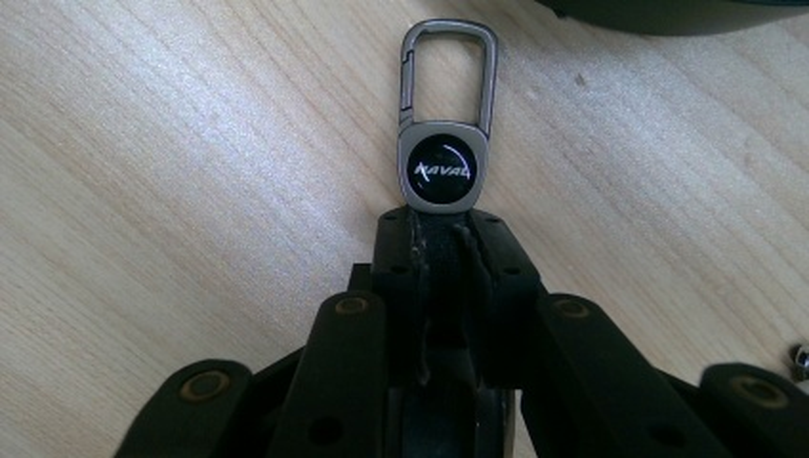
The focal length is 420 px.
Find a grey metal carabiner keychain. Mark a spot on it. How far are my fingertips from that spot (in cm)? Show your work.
Where the fingertips would meet: at (436, 260), depth ≈ 11.2 cm
Grey metal carabiner keychain: at (441, 145), depth ≈ 8.0 cm
Ahead = object depth - fingertip depth = 8.0 - 11.2 = -3.2 cm
Right of the fingertips ≈ -0.1 cm
Down from the fingertips ≈ -2.5 cm
Total distance = √(ahead² + right² + down²) = √((-3.2)² + (-0.1)² + (-2.5)²) = 4.1 cm
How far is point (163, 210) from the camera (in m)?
0.106
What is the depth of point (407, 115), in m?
0.097
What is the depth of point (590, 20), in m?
0.091
